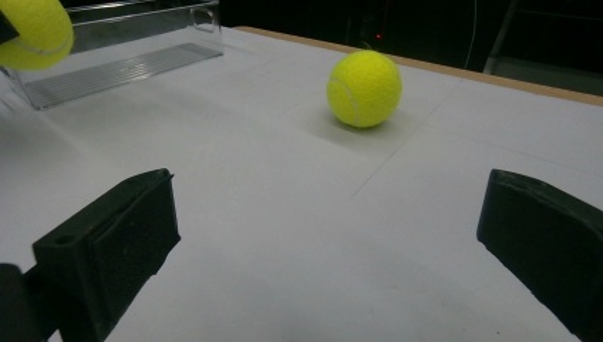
1. How wide is the free ball @ (364, 89) from the gripper's point of view?
6.2 centimetres
2. Find the distance between the held ball @ (31, 32) and the camera.
20.9 centimetres
3. i need the depth for the free ball @ (364, 89)
24.8 centimetres
